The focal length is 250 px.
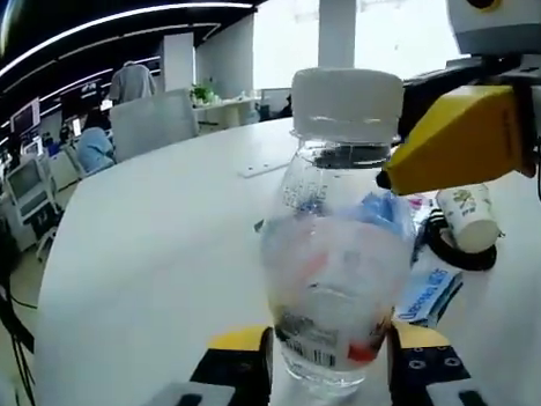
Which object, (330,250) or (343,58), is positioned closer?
(330,250)

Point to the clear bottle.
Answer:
[335, 275]

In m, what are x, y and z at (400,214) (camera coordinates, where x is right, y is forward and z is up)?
(0.038, 0.065, -0.003)

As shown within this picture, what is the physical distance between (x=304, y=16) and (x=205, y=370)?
3.972 metres

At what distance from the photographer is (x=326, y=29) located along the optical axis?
260.3 centimetres

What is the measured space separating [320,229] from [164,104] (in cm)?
129.6

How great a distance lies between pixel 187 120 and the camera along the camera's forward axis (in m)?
1.191

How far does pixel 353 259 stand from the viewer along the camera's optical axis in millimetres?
64

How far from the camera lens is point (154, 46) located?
14.703 feet

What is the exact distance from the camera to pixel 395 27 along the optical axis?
1.939 metres

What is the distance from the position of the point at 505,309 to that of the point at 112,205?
0.668 meters

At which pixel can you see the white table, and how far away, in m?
[136, 252], 0.297 m

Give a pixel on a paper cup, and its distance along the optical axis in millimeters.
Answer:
(467, 215), 192 millimeters

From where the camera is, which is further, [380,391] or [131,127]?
[131,127]

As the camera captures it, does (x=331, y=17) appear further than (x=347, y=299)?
Yes

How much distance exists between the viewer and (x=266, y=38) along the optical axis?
11.824 ft

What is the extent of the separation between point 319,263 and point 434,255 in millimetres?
235

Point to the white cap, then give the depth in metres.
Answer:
(348, 105), 0.056 metres

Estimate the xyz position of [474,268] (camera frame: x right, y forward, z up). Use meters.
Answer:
(0.220, 0.191, -0.070)

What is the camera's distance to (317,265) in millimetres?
67

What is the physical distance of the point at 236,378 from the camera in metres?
0.067
